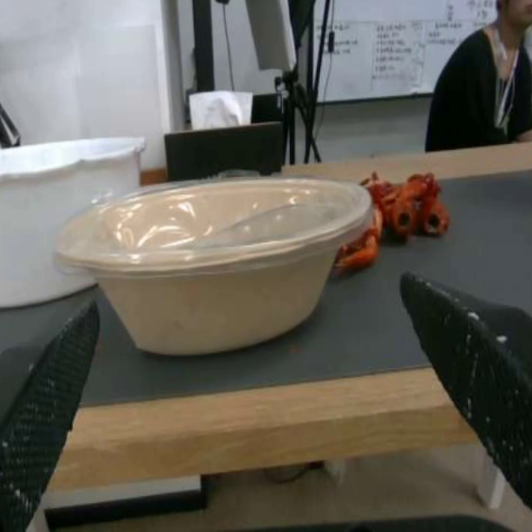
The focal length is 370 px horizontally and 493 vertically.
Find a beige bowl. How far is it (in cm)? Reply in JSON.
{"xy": [217, 271], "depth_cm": 17.3}
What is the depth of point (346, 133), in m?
2.716
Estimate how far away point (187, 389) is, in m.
0.210
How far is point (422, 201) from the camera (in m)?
0.384
